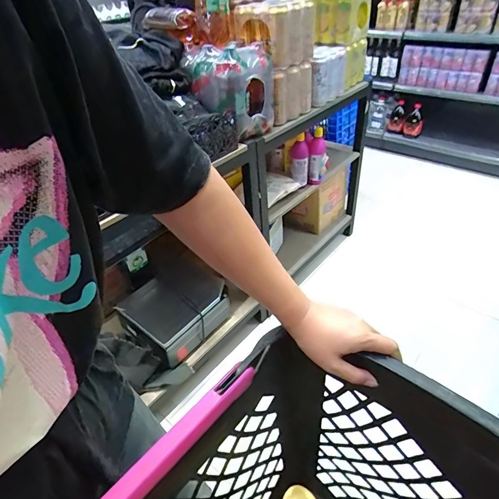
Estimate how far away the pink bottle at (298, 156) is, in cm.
144.2
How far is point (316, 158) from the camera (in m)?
1.426
